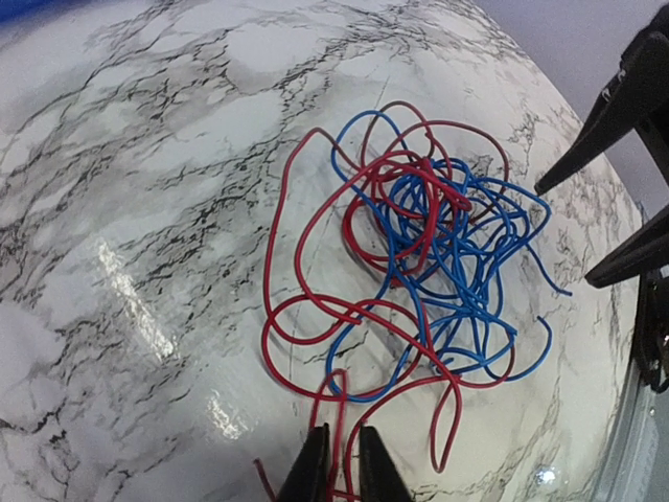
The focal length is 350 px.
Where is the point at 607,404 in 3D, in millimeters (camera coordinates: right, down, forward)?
(194, 106, 191)

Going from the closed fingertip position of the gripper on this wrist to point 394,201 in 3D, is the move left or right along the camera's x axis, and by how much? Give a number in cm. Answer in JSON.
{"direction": "right", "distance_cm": 2.2}

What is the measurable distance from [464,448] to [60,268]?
17.1 centimetres

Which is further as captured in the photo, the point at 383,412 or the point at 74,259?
the point at 383,412

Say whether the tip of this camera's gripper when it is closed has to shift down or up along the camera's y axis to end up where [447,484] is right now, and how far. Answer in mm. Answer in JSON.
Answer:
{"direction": "down", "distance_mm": 41}

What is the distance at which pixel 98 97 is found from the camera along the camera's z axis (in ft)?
0.381

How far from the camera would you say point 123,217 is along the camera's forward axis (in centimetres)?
10.7

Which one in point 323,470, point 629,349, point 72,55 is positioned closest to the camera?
point 323,470

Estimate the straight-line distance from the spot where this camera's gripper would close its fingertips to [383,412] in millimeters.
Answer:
33

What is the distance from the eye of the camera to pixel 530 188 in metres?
0.228

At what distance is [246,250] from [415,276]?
72 millimetres

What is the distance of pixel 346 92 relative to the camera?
17.8cm

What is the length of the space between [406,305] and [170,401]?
0.097 m

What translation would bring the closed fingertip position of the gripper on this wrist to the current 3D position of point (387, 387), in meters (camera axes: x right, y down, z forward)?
(0.016, -0.005, 0.032)

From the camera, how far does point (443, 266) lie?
0.134 m

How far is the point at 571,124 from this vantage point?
13.56 inches

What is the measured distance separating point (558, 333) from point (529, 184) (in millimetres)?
109

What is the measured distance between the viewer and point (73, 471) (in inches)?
2.84

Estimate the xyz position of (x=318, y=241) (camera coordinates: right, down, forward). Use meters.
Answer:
(-0.009, -0.007, 0.137)

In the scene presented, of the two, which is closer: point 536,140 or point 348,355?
point 348,355

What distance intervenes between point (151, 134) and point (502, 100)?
27.6 centimetres

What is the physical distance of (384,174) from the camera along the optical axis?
0.154 metres

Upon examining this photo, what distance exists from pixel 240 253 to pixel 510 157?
0.676ft

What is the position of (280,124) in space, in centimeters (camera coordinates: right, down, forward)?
(-2.7, -6.0, 15.1)

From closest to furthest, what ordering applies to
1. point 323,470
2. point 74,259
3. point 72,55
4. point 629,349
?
point 323,470, point 74,259, point 72,55, point 629,349

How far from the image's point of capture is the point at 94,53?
0.121 metres

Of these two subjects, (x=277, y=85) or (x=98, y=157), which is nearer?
(x=98, y=157)
